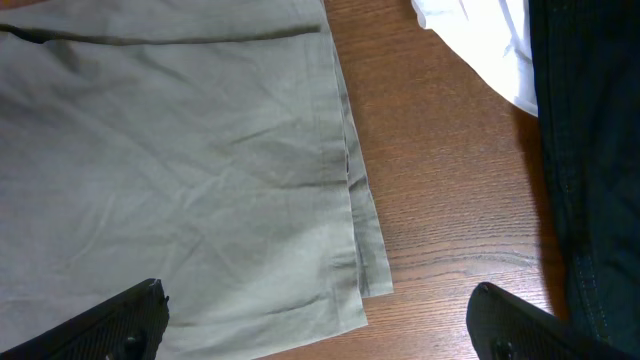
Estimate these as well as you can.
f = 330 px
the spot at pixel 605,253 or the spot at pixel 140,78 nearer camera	the spot at pixel 605,253
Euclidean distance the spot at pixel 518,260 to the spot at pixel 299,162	18.1 cm
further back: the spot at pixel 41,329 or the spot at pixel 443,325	the spot at pixel 41,329
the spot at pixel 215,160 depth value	26.0 cm
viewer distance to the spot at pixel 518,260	24.1 cm
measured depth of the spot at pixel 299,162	25.2 cm
